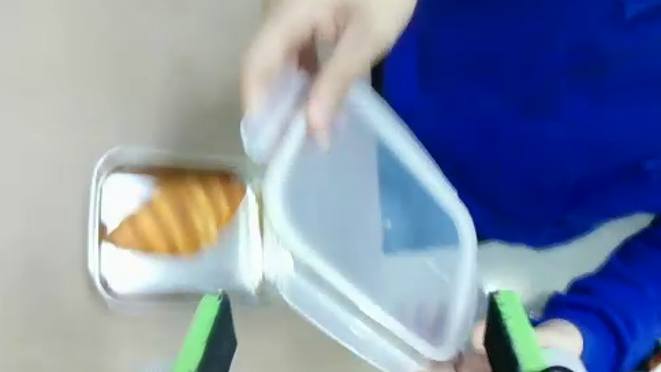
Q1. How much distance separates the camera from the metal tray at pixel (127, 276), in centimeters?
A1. 42.7 cm

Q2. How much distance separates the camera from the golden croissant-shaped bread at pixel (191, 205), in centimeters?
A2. 43.6 cm

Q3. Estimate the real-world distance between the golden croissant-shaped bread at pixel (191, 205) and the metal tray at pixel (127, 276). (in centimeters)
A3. 9.3 cm

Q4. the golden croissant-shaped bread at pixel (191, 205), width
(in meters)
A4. 0.074 m

